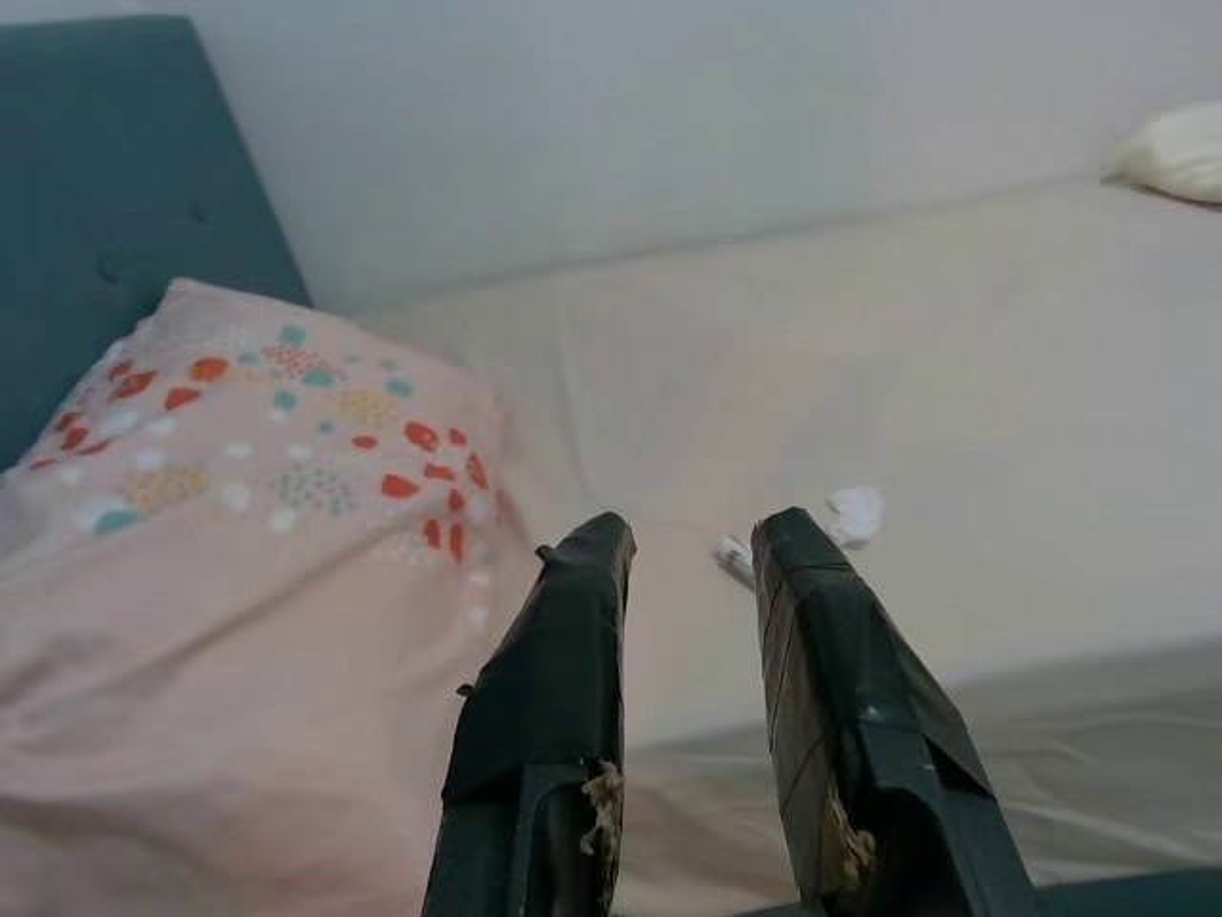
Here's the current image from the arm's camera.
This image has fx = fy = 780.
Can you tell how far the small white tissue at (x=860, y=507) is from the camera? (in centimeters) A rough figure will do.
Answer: approximately 64 cm
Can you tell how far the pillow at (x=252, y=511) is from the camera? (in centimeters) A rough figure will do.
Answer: approximately 50 cm
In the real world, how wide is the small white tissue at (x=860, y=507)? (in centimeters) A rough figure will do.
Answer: approximately 4 cm
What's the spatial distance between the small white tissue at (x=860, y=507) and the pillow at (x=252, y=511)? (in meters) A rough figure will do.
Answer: approximately 0.46 m
